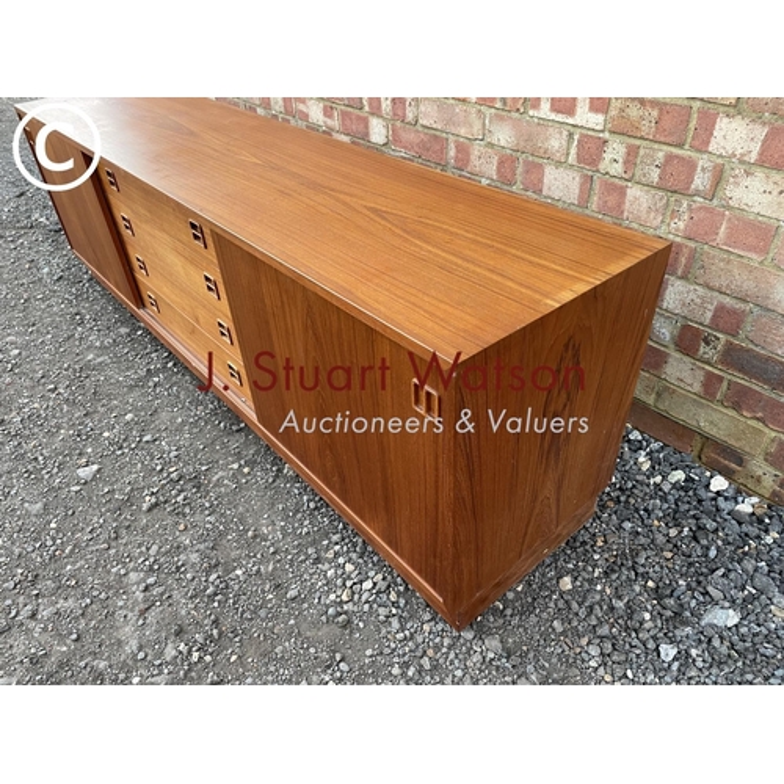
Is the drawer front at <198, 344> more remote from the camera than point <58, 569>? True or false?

true

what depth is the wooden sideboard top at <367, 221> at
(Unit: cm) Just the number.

185

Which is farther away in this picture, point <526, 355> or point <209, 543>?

point <209, 543>

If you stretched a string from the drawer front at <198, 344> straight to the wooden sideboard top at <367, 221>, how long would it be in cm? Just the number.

82

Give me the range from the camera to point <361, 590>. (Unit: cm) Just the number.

198

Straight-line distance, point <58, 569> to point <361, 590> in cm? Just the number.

75

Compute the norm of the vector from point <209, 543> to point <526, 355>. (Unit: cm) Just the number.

100

